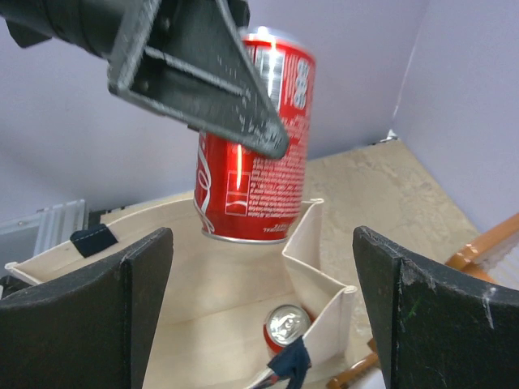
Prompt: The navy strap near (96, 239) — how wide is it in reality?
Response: About 3.8 cm

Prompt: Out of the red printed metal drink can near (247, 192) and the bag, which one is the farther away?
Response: The bag

